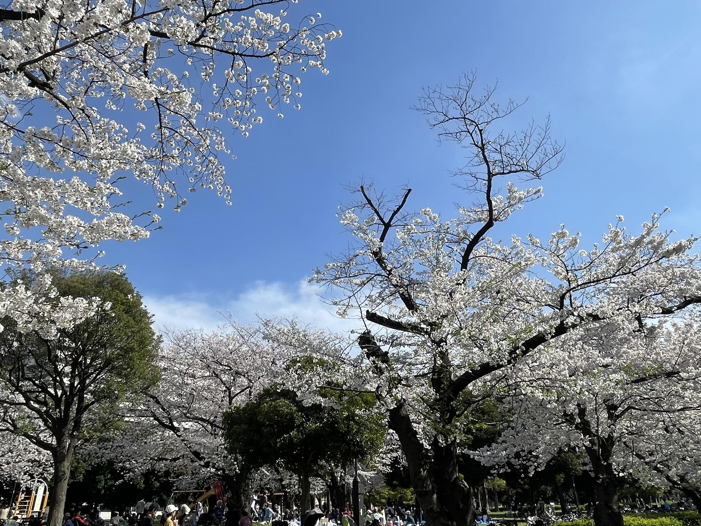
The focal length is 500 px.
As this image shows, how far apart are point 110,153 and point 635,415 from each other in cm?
1349

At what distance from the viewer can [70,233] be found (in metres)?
6.21

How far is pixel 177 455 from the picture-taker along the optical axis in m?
24.4

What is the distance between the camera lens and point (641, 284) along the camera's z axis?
10.8 meters

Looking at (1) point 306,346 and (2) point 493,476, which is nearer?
(1) point 306,346

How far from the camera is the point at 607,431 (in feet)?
38.2

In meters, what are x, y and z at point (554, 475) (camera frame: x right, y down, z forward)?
(13.99, 14.56, 34.56)

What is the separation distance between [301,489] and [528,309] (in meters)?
13.1

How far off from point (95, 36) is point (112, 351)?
1567 centimetres

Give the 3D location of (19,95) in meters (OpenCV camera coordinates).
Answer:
(-3.09, -1.57, 4.63)

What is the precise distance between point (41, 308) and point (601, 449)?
11879mm

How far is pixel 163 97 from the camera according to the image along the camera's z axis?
5709 mm

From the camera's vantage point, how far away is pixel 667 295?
394 inches

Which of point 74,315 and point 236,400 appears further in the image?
point 236,400

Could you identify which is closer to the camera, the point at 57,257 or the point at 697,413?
the point at 57,257

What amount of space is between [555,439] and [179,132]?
523 inches

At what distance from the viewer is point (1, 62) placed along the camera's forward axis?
4429mm

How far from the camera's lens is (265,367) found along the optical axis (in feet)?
76.3

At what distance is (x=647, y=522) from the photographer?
15.8m

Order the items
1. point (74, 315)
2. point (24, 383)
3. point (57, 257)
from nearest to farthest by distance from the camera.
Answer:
point (57, 257) → point (74, 315) → point (24, 383)

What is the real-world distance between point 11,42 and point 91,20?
2.21ft

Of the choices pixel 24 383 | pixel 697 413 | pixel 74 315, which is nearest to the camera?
pixel 74 315

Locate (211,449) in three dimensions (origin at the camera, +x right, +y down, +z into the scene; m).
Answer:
(-5.94, 7.96, 21.72)
